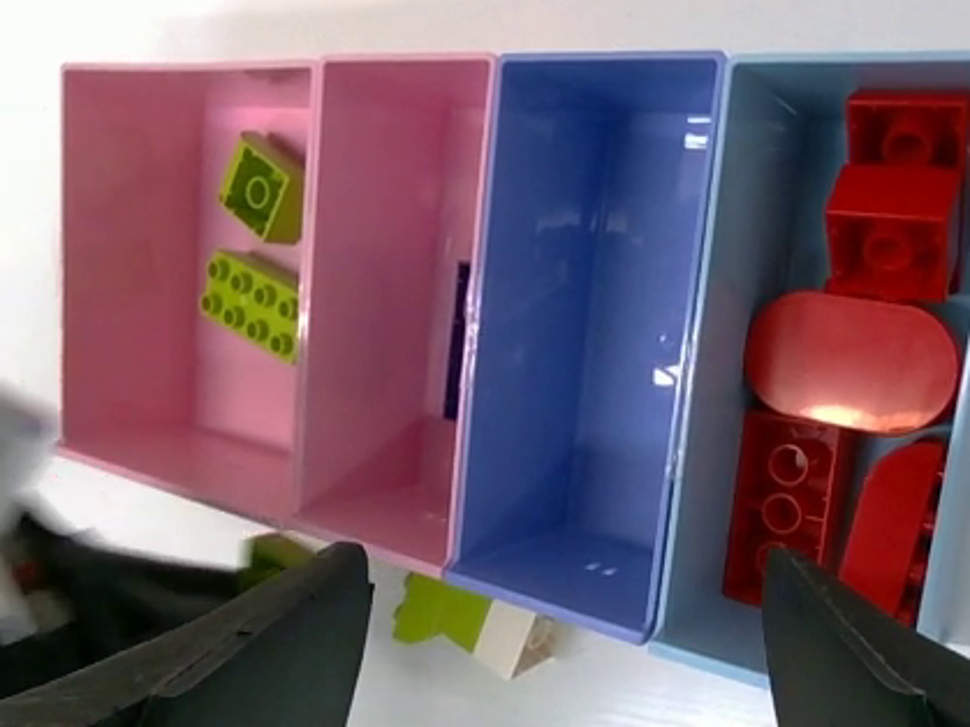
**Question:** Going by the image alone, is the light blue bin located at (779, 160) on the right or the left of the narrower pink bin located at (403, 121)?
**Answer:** Right.

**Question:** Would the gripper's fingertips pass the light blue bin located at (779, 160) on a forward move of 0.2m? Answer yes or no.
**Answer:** Yes.

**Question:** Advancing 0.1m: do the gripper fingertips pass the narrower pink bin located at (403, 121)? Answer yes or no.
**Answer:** No.

